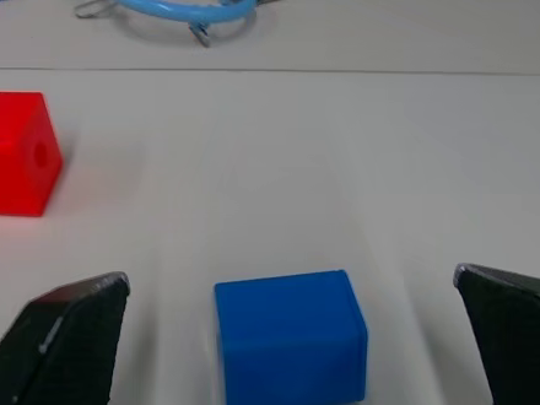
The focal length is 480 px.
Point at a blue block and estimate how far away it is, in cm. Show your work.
Location: (293, 329)
Edges: (222, 351), (365, 335)
Size in pixels = √((365 - 222)² + (351 - 335)²) = 144 px
Real size ≈ 3.0 cm
Distance from the camera = focal length · real size / size in pixels = 480 · 3.0 / 144 = 10.0 cm
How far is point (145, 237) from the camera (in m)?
0.15
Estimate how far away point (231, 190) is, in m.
0.17
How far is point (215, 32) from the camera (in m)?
0.25
